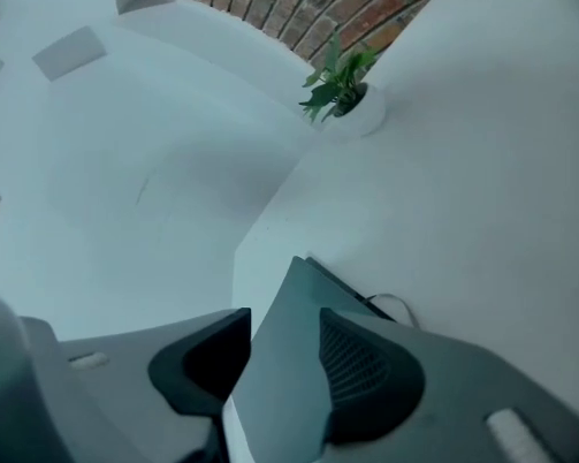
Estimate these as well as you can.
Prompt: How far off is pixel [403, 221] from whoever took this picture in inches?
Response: around 4.8 inches

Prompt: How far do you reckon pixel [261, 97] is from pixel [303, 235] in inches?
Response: around 17.0 inches

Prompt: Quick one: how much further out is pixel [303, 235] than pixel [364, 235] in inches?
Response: around 3.0 inches

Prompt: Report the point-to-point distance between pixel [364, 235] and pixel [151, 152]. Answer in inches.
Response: around 22.6 inches

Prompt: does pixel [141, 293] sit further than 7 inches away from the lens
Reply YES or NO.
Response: YES

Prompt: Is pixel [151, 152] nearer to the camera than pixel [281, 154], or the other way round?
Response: pixel [151, 152]

